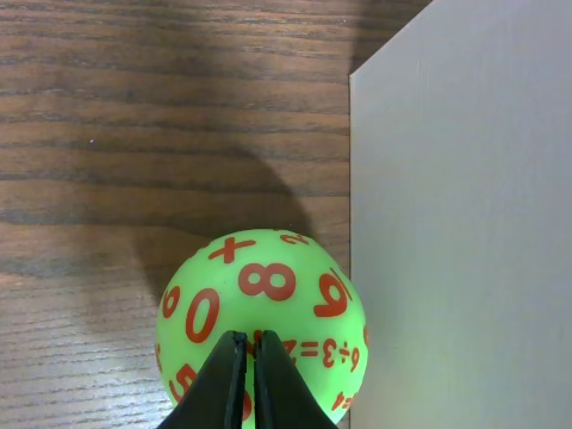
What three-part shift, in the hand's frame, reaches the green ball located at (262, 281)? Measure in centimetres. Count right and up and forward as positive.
(0.6, 1.1, 1.4)

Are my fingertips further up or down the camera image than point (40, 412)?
up

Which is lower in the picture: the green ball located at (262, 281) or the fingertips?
the fingertips

